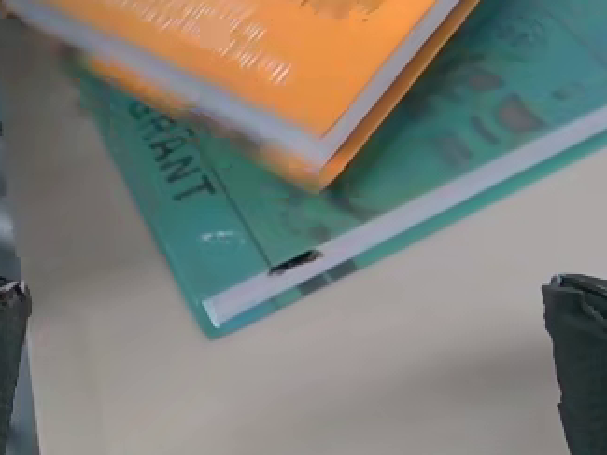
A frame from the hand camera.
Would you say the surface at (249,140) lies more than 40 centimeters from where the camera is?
No.
